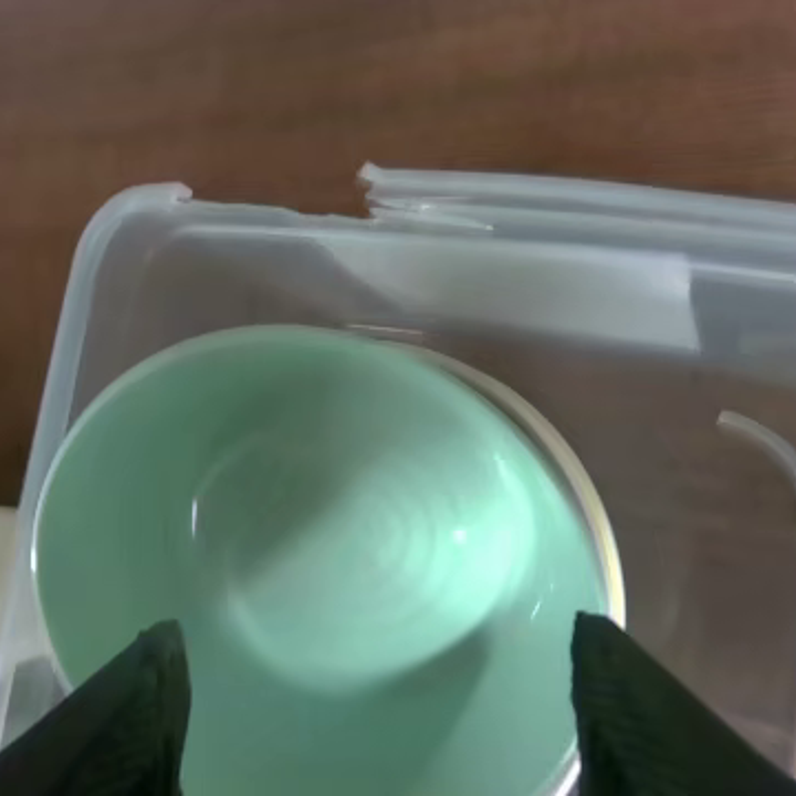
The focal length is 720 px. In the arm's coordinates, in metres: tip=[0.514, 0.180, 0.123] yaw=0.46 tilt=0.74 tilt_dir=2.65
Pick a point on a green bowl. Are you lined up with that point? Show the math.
Green bowl: pixel (376, 642)
Going straight down, the gripper lands at: (507, 603)
Gap right in the picture ≈ -0.034 m
Gap up in the picture ≈ -0.011 m
Picture right, in the arm's axes = (cos(yaw), sin(yaw)) = (cos(0.46), sin(0.46)) = (0.896, 0.444)
Picture up, in the arm's axes = (-sin(yaw), cos(yaw)) = (-0.444, 0.896)
Move = gap right × picture right + gap up × picture up = -0.034 × (0.896, 0.444) + (-0.011) × (-0.444, 0.896) = (-0.026, -0.025) m
Goal = tip + move = (0.514, 0.180) + (-0.026, -0.025) = (0.488, 0.155) m
Length of the move = √((-0.026)² + (-0.025)²) = 0.036 m
Lined up (within 0.02 m)? 0.036 ≥ 0.02, so no
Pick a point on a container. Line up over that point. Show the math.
Container: pixel (662, 308)
Going straight down, the gripper lands at: (507, 603)
Gap right in the picture ≈ 0.032 m
Gap up in the picture ≈ 0.062 m
Picture right, in the arm's axes = (cos(yaw), sin(yaw)) = (cos(0.46), sin(0.46)) = (0.896, 0.444)
Picture up, in the arm's axes = (-sin(yaw), cos(yaw)) = (-0.444, 0.896)
Move = gap right × picture right + gap up × picture up = 0.032 × (0.896, 0.444) + 0.062 × (-0.444, 0.896) = (0.001, 0.070) m
Goal = tip + move = (0.514, 0.180) + (0.001, 0.070) = (0.515, 0.250) m
Length of the move = √(0.001² + 0.070²) = 0.070 m
Lined up before moving (within 0.02 m)? 0.070 ≥ 0.02, so no
